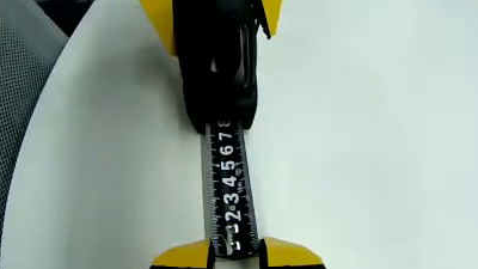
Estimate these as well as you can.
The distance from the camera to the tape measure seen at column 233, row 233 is 12 centimetres.
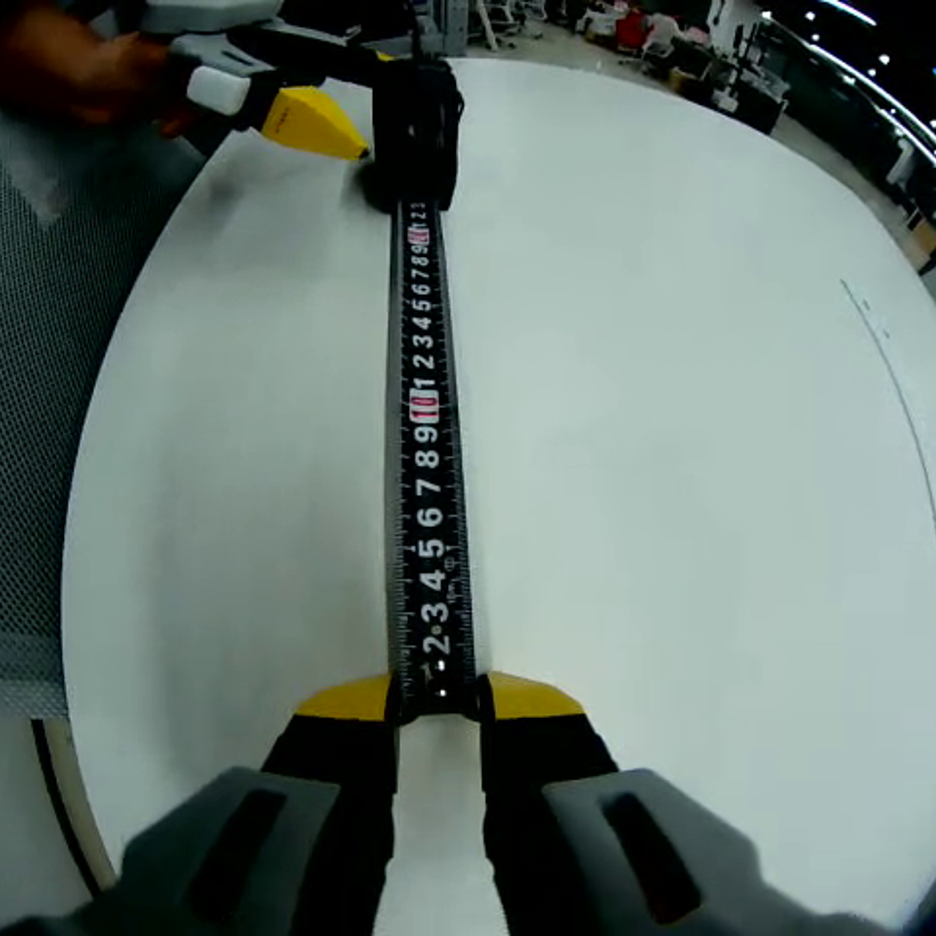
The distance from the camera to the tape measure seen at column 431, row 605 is 12 centimetres.
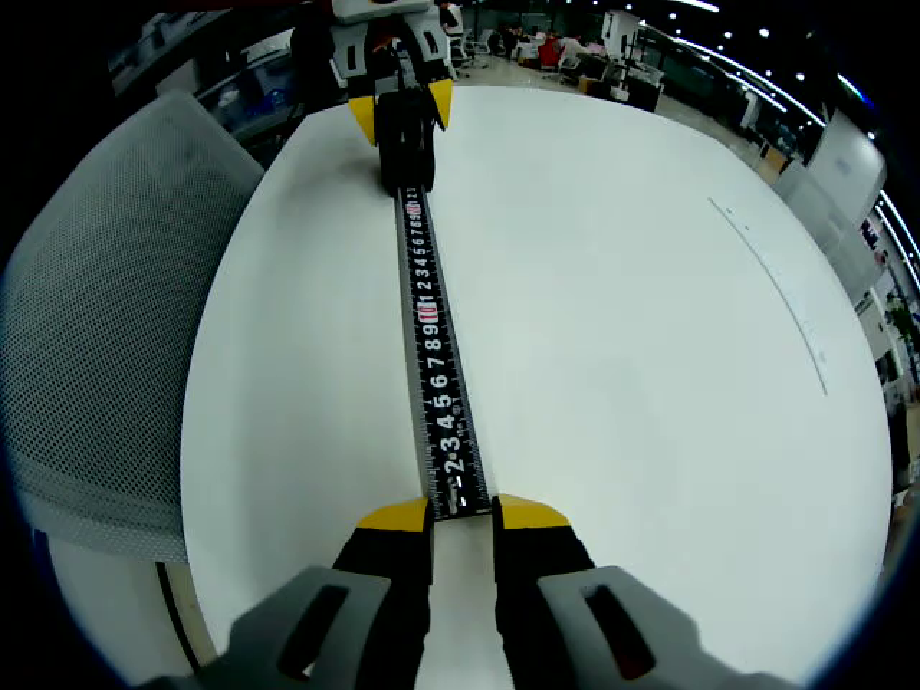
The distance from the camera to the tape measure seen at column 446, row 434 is 13 centimetres.
